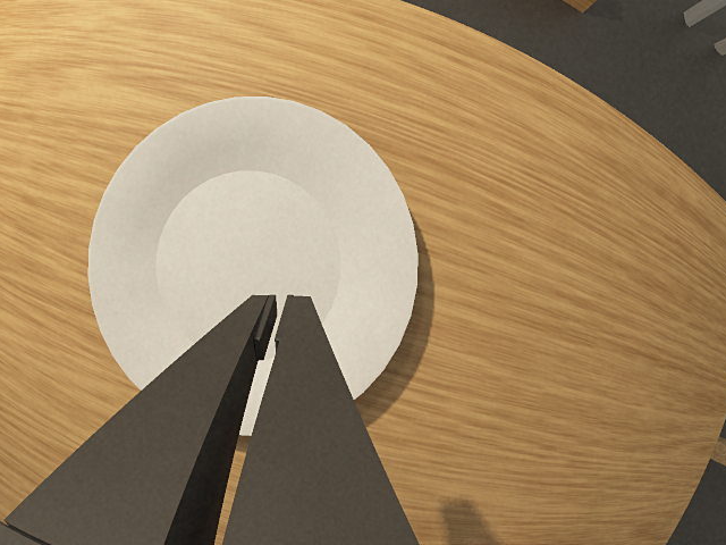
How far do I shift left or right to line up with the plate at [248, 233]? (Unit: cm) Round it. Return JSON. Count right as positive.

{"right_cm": -5}

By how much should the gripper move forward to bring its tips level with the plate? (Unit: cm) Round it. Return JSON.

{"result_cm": 14}

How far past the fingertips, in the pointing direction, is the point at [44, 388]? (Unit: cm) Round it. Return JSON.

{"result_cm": 7}

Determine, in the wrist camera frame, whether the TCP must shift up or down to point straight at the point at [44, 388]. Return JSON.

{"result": "down"}

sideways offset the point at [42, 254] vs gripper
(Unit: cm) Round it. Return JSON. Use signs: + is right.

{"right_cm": -24}

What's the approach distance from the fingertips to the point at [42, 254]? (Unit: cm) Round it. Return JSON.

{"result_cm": 12}

